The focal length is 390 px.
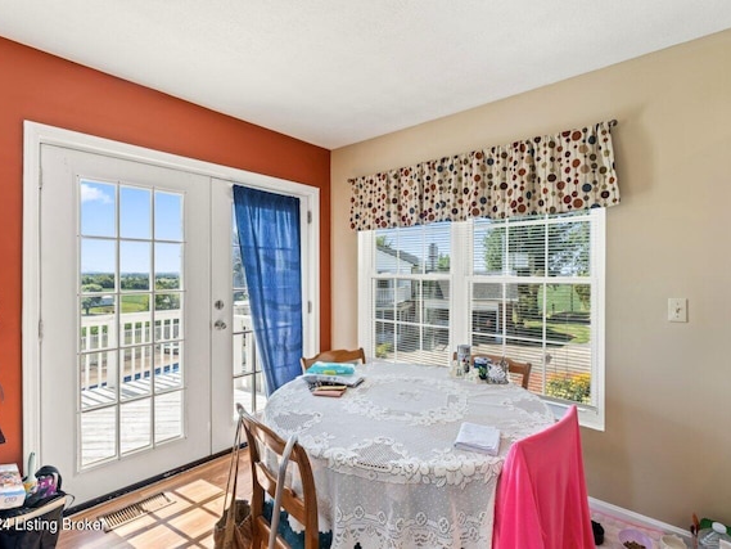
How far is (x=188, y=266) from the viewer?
2.68 m

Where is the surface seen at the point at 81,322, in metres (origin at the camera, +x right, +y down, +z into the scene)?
(-1.60, 0.27, 2.26)

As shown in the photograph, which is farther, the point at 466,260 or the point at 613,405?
the point at 466,260

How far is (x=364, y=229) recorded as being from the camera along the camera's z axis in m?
3.30

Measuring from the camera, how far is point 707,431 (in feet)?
6.14

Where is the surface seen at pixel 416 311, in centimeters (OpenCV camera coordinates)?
(41, 29, 309)

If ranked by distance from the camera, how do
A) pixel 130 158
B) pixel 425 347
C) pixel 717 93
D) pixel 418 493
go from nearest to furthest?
pixel 418 493, pixel 717 93, pixel 130 158, pixel 425 347

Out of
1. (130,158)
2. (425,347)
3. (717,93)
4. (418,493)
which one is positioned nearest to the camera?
(418,493)

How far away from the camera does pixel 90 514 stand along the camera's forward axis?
2200 millimetres

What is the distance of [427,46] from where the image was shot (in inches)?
78.5

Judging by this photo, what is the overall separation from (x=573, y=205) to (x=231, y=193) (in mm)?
2291

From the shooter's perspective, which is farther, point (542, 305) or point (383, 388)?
point (542, 305)

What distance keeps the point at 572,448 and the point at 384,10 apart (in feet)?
6.23

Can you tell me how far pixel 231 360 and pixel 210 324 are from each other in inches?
13.1

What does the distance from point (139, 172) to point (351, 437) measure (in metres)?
2.10

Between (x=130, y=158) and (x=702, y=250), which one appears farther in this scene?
(x=130, y=158)

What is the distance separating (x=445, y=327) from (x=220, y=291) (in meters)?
1.67

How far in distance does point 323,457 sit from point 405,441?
29 centimetres

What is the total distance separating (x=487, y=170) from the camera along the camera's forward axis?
8.47 feet

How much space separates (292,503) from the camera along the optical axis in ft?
4.13

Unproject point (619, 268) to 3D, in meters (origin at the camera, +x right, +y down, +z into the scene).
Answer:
(1.41, -0.04, 2.14)

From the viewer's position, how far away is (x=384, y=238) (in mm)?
3302

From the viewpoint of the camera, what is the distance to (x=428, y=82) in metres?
2.36
